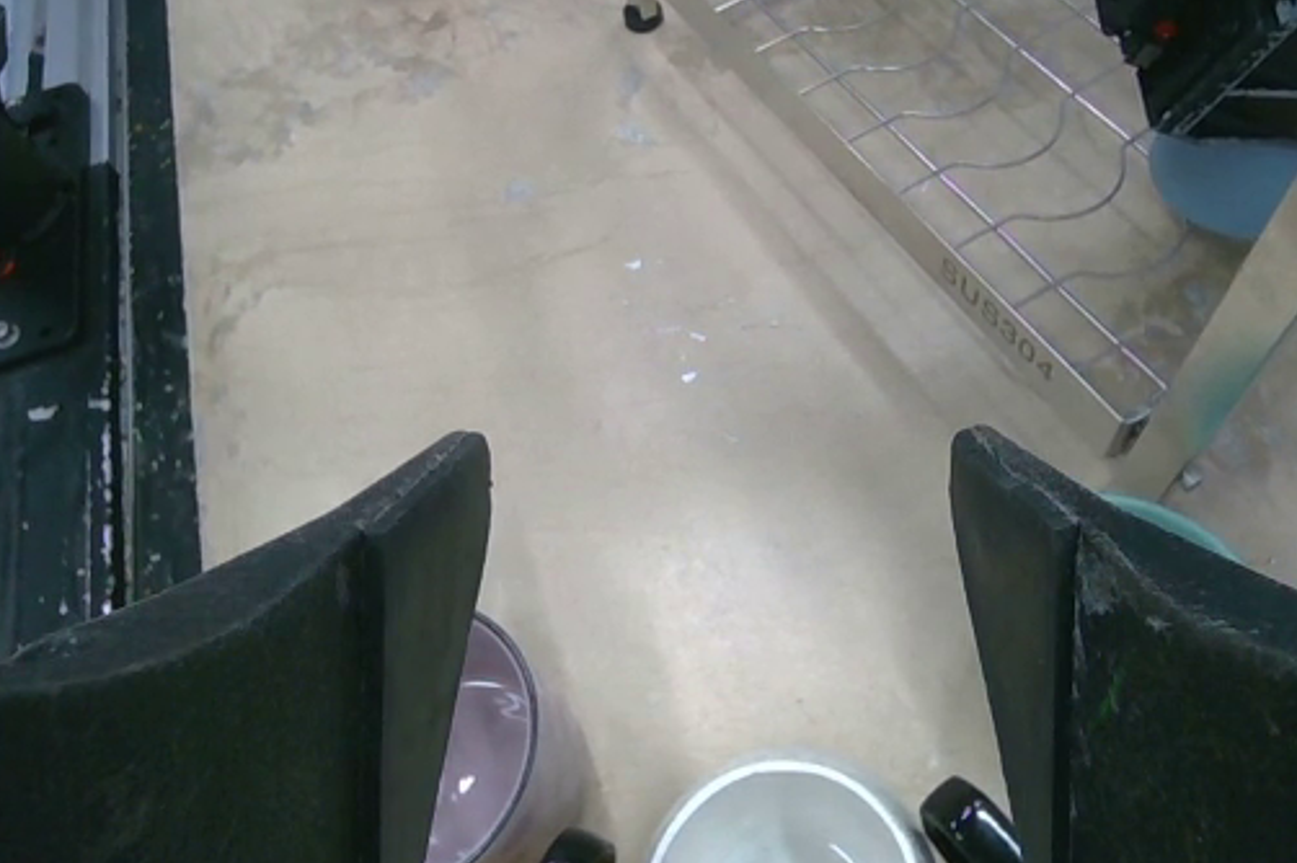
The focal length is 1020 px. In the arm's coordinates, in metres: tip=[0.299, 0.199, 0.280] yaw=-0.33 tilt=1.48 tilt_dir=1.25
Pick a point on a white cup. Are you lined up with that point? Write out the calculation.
White cup: pixel (786, 853)
Spot straight below the gripper: (802, 780)
Offset right in the picture: about -0.004 m
Offset up in the picture: about -0.030 m
Picture right, in the arm's axes = (cos(yaw), sin(yaw)) = (cos(-0.33), sin(-0.33)) = (0.946, -0.324)
Picture up, in the arm's axes = (-sin(yaw), cos(yaw)) = (0.324, 0.946)
Move = offset right * picture right + offset up * picture up = -0.004 * (0.946, -0.324) + (-0.030) * (0.324, 0.946) = (-0.014, -0.027) m
Target = tip + move = (0.299, 0.199) + (-0.014, -0.027) = (0.285, 0.172) m
Length of the move = sqrt((-0.014)^2 + (-0.027)^2) = 0.030 m
Lined up (within 0.02 m)? 0.030 >= 0.02, so no
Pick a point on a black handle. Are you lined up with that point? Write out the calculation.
Black handle: pixel (970, 830)
Spot straight below the gripper: (802, 780)
Offset right in the picture: about 0.048 m
Offset up in the picture: about -0.031 m
Picture right, in the arm's axes = (cos(yaw), sin(yaw)) = (cos(-0.33), sin(-0.33)) = (0.946, -0.324)
Picture up, in the arm's axes = (-sin(yaw), cos(yaw)) = (0.324, 0.946)
Move = offset right * picture right + offset up * picture up = 0.048 * (0.946, -0.324) + (-0.031) * (0.324, 0.946) = (0.035, -0.045) m
Target = tip + move = (0.299, 0.199) + (0.035, -0.045) = (0.334, 0.154) m
Length of the move = sqrt(0.035^2 + (-0.045)^2) = 0.057 m
Lined up (within 0.02 m)? 0.057 >= 0.02, so no
